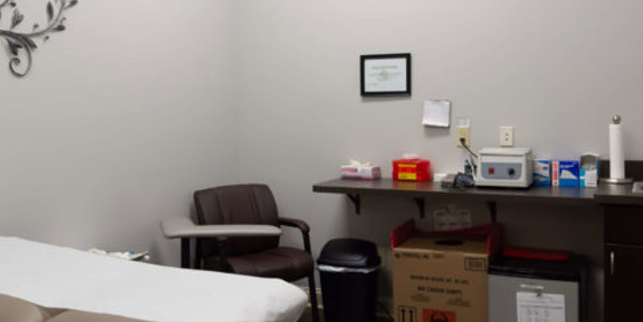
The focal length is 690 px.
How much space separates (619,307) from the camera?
3038mm

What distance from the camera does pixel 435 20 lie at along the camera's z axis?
3.89 meters

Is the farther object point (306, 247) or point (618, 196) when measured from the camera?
point (306, 247)

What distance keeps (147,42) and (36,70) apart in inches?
31.2

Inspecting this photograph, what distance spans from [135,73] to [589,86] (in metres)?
2.27

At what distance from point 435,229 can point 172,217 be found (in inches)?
57.8

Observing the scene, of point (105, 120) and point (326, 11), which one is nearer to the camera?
point (105, 120)

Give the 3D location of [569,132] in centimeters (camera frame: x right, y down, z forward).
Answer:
(124, -14, 365)

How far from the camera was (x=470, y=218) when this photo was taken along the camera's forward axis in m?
3.92

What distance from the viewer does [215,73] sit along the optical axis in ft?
13.7

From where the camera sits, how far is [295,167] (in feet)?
14.0

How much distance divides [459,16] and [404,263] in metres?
1.35

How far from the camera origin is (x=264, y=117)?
4.34 meters

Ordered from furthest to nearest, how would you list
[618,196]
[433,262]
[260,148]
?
[260,148] > [433,262] > [618,196]

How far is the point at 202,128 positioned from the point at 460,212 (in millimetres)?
1541

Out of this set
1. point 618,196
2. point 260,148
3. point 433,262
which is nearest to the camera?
point 618,196

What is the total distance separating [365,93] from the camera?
4.06 meters

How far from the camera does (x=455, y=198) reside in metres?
3.54

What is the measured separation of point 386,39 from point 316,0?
497 mm

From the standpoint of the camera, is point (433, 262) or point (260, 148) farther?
point (260, 148)

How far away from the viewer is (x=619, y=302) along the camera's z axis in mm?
3038

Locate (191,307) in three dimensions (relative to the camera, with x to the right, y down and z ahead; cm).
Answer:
(-33, 37, 172)

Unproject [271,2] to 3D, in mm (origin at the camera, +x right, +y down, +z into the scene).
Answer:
(-313, -972, 4270)
